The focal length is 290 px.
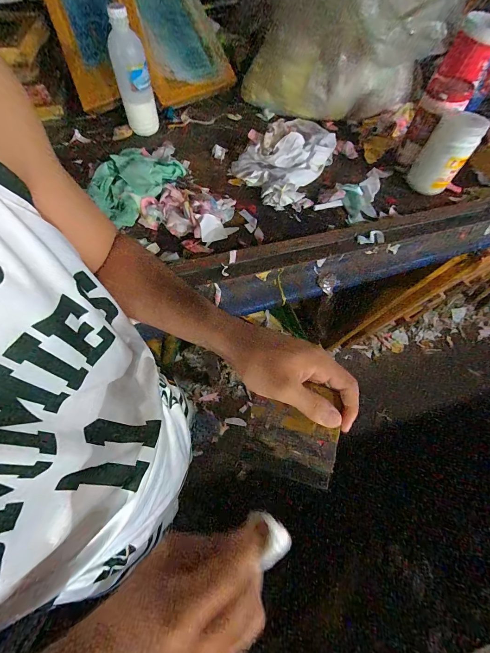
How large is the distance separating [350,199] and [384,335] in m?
1.13

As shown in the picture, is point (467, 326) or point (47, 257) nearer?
point (47, 257)

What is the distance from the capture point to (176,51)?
3.221ft

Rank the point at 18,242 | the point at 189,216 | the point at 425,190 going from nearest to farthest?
the point at 18,242, the point at 189,216, the point at 425,190

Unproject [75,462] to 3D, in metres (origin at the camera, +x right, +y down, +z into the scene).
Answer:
(-0.147, 0.117, 0.260)

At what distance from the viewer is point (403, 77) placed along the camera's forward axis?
0.80 meters

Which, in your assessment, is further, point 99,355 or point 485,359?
point 485,359

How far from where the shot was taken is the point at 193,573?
0.703ft

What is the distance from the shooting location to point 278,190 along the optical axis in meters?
0.69

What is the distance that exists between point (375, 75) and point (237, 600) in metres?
1.09

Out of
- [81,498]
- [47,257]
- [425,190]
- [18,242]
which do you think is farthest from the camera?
[425,190]

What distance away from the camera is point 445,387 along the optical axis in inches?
60.53

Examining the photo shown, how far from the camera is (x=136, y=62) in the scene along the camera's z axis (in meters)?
0.70

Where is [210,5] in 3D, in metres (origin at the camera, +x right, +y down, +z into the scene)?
(-0.139, -1.294, 1.137)

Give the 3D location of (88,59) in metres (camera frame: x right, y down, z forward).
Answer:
(-0.438, -0.752, 0.800)

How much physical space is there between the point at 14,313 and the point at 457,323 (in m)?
2.12

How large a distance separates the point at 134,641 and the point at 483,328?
85.65 inches

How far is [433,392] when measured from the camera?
151.4 cm

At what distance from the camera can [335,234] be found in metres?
0.63

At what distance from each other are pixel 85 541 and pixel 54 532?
53mm

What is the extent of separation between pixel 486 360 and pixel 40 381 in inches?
81.37

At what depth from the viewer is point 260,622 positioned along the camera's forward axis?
218 mm

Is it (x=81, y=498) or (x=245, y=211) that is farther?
(x=245, y=211)
